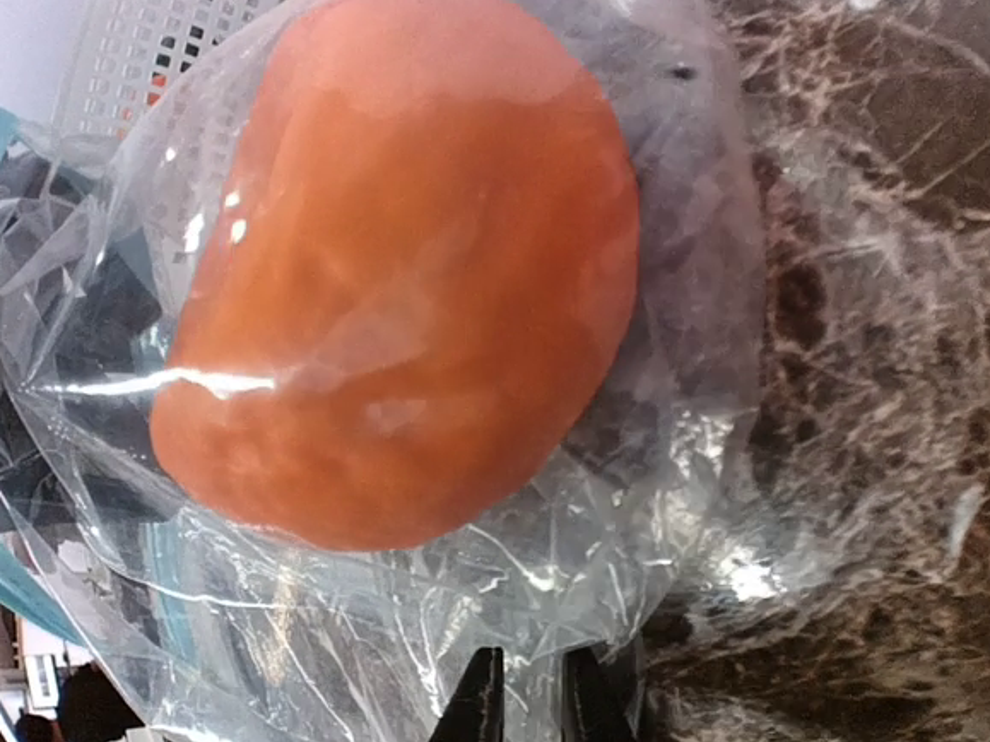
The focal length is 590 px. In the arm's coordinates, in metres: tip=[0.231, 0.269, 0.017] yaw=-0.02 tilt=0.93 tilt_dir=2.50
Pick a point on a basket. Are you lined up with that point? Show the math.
Basket: pixel (158, 14)
Spot straight below the gripper: (558, 660)
Error right in the image ≈ -0.197 m
Error up in the image ≈ 0.229 m
Image right, in the arm's axes = (cos(yaw), sin(yaw)) = (cos(-0.02), sin(-0.02)) = (1.000, -0.020)
Image up, in the arm's axes = (-sin(yaw), cos(yaw)) = (0.020, 1.000)
Move = error right · image right + error up · image up = -0.197 · (1.000, -0.020) + 0.229 · (0.020, 1.000) = (-0.192, 0.233) m
New position = tip + move = (0.231, 0.269) + (-0.192, 0.233) = (0.039, 0.502) m
Length of the move = √((-0.192)² + 0.233²) = 0.302 m
Lined up (within 0.02 m)? 0.302 ≥ 0.02, so no
